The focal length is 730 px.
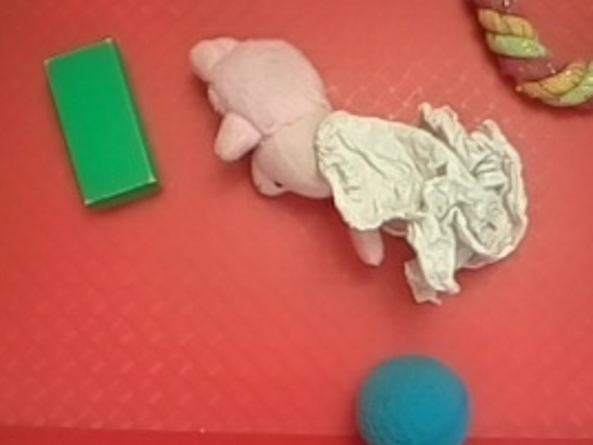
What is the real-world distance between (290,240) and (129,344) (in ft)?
0.248

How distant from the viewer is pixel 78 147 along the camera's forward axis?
0.970 ft

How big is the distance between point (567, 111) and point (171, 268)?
173 millimetres

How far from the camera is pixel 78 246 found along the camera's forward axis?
0.971ft

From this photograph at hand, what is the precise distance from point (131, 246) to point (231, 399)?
72 millimetres

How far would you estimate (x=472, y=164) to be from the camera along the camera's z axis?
271 mm

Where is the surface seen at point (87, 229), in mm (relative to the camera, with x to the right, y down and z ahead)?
(-84, 3, 297)

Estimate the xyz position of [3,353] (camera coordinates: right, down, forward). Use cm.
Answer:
(-11.6, 5.1, 29.0)

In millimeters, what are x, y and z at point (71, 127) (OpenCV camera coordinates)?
(-89, -38, 297)

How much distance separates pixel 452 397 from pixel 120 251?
0.464ft

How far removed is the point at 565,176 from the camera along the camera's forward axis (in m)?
0.292

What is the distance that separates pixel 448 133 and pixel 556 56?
0.067 meters

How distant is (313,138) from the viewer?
27.6 centimetres

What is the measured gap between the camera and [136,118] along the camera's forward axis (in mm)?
296

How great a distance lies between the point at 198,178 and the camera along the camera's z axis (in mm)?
298

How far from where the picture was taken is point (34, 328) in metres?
0.291

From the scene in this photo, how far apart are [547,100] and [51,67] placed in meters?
0.200

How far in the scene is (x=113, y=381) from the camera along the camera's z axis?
28.7cm
